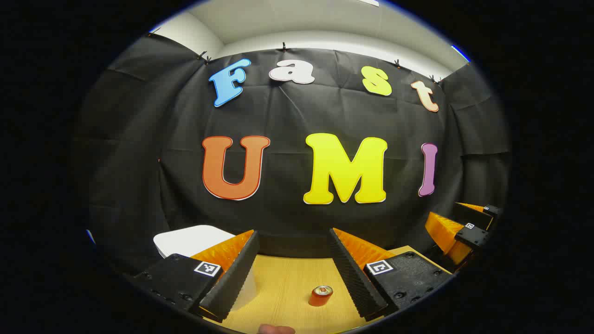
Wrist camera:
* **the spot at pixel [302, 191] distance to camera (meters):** 0.551
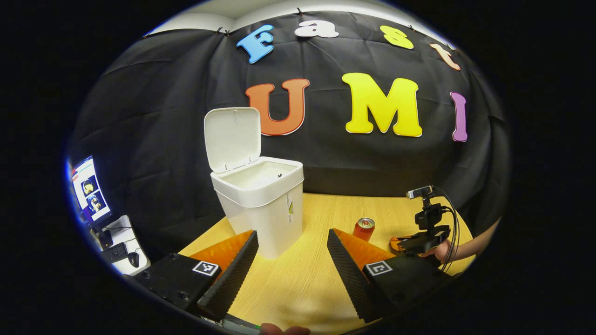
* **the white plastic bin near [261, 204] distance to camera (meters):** 0.287
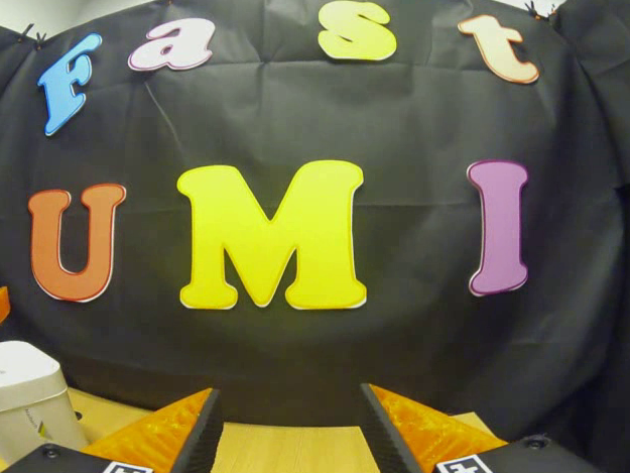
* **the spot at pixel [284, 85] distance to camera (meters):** 0.638
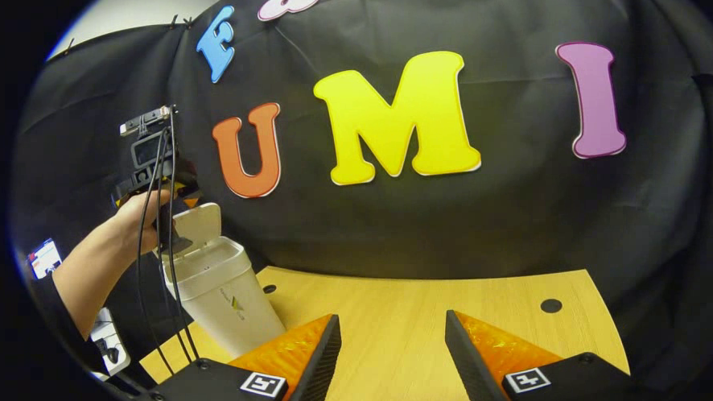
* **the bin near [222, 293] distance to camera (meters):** 0.463
